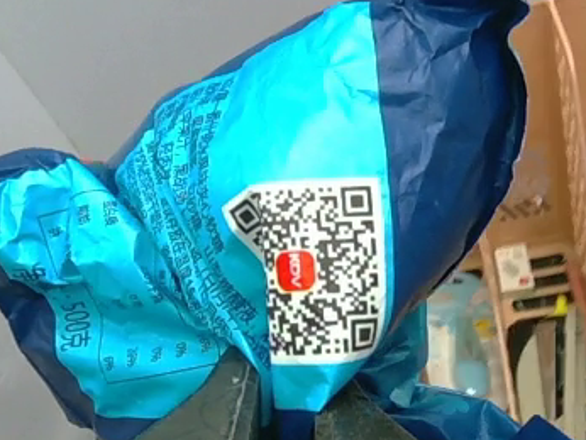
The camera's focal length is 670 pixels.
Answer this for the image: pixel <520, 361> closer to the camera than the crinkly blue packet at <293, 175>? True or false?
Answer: False
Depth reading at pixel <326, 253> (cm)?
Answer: 9.9 centimeters
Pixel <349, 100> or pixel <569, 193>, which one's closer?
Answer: Pixel <349, 100>
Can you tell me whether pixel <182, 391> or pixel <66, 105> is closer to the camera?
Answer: Pixel <182, 391>
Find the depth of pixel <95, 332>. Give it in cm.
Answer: 12.5 centimeters
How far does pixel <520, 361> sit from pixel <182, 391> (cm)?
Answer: 49.2 centimeters
